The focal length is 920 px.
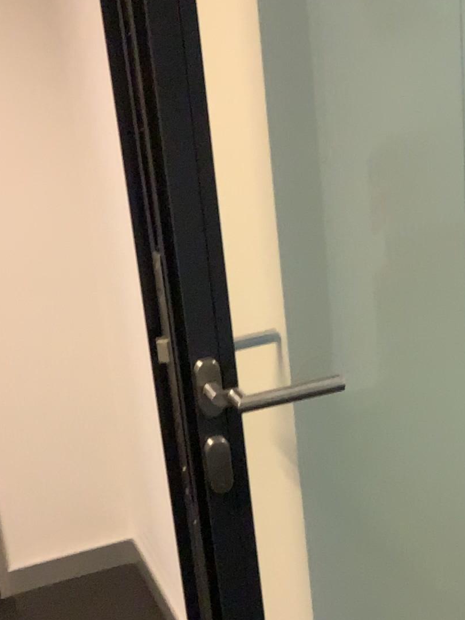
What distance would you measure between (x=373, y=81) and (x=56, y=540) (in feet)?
6.45

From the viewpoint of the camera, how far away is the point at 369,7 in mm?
1179

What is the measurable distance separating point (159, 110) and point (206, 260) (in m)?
0.17

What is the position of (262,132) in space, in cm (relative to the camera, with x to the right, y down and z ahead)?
(4, -23, 118)

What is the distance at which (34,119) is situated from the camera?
7.89 feet

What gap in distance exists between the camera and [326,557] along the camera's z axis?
4.36 ft

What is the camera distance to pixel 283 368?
132 cm

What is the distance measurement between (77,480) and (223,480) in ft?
5.58

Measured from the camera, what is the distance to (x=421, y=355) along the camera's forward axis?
132cm

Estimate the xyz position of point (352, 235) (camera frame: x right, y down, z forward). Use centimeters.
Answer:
(16, -10, 124)

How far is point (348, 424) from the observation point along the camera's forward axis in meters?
1.30

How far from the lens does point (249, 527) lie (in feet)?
3.75

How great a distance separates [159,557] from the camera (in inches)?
105

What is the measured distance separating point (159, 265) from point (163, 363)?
0.12 metres

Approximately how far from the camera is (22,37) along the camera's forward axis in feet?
7.74

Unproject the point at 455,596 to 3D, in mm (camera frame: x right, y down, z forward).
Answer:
(348, 446, 1436)
